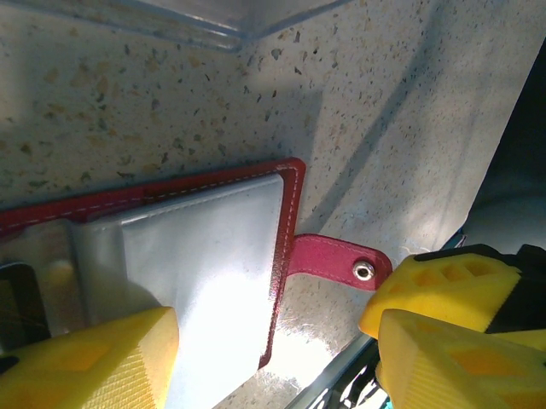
The along-axis distance from the fingertips to the red card holder at x=325, y=257 works out to 5.3 centimeters.
Taken left-right from the claw, the red card holder at x=325, y=257 is located 2.1 centimeters right.
